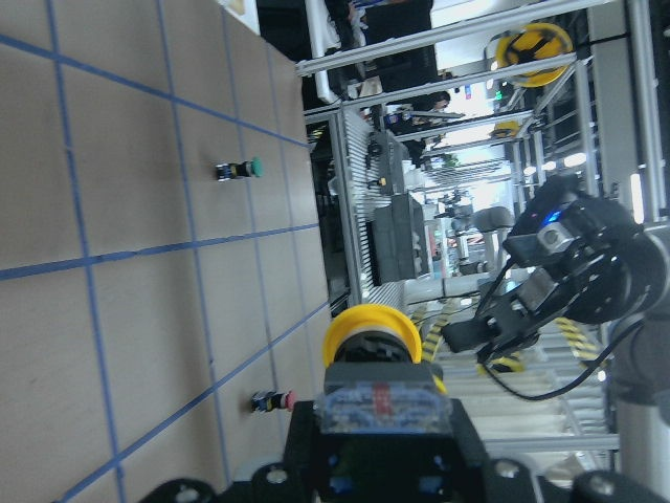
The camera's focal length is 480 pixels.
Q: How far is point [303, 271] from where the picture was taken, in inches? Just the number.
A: 51.4
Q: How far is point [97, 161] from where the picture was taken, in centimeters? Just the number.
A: 60.9
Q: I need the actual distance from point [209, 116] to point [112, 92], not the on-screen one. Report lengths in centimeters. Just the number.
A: 26.5
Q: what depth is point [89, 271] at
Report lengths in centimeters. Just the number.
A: 57.4
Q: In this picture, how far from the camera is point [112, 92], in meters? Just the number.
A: 0.650
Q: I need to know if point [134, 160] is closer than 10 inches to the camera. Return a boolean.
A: false
